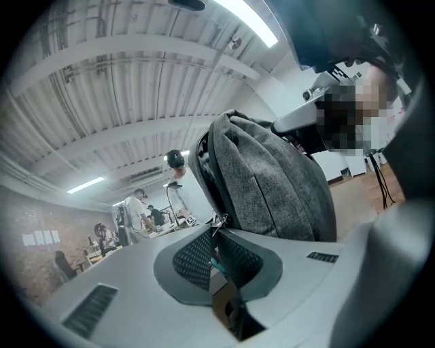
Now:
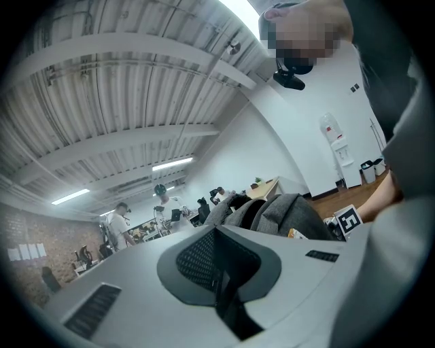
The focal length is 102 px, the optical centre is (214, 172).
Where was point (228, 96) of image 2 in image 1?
[234, 88]
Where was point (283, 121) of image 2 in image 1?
[287, 110]
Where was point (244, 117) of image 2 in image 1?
[250, 108]
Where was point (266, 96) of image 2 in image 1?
[270, 87]
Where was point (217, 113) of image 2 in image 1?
[224, 105]
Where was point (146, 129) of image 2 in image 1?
[158, 121]
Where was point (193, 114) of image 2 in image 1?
[201, 106]
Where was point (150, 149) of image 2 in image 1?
[161, 140]
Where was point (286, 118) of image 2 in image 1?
[290, 107]
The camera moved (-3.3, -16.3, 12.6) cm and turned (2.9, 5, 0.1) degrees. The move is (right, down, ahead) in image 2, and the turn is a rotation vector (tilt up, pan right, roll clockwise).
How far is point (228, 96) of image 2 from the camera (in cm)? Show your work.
Same point in image 1: (234, 88)
Lens distortion: too large to triangulate
Estimated depth ≈ 220.5 cm
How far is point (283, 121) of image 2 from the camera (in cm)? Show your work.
Same point in image 1: (287, 110)
Lens distortion: too large to triangulate
Estimated depth ≈ 165.3 cm
